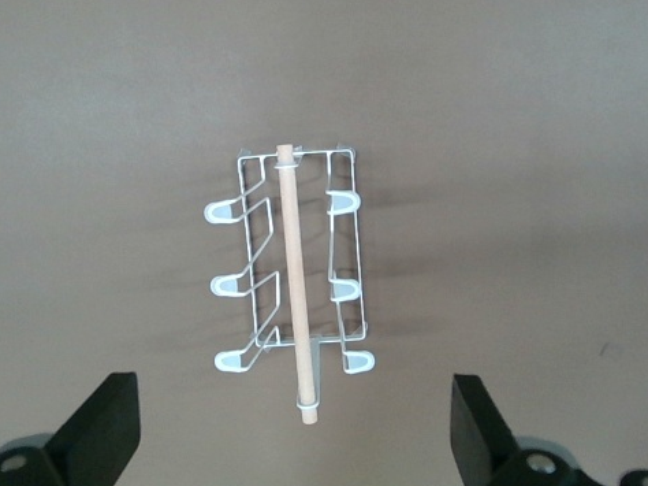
* **horizontal and vertical end effector correction for the wooden rod seen at 286,151:** Left: 0.025 meters / up: 0.083 meters
* **tool tip to the wooden rod seen at 286,151 along axis:** 0.290 meters
